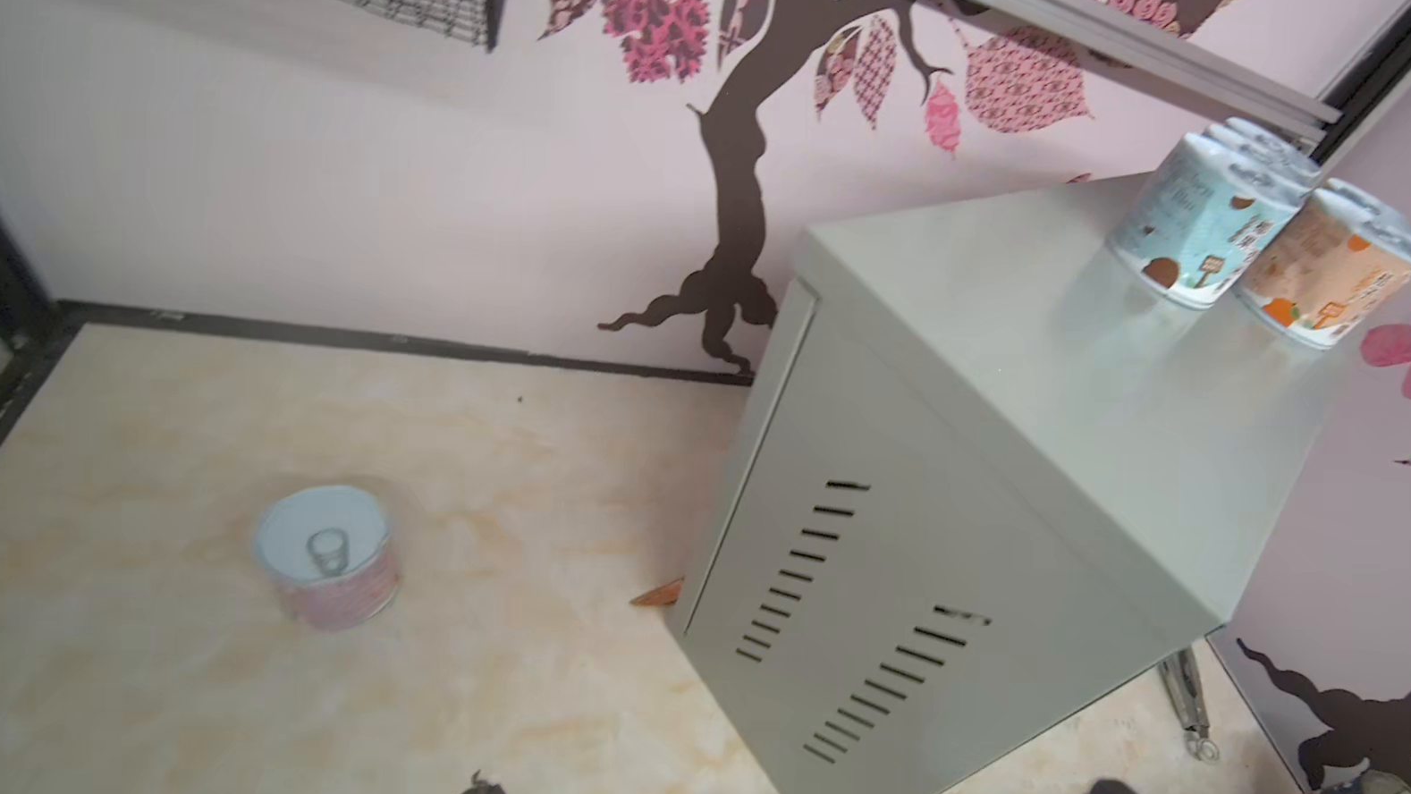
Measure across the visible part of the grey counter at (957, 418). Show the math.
True size ≈ 20.9 cm
Endpoints: (839, 222), (1117, 686)
Size in the image = sqrt((1117 - 839)^2 + (686 - 222)^2) = 541 px
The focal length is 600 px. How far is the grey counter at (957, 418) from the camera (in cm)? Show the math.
Distance from the camera = focal length * true size / size in the image = 600 * 20.9 / 541 = 23.2 cm
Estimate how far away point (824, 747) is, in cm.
38.8
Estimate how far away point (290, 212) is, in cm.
51.4
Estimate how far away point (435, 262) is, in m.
0.577
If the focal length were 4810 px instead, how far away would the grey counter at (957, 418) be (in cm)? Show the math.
Distance from the camera = focal length * true size / size in the image = 4810 * 20.9 / 541 = 185.8 cm
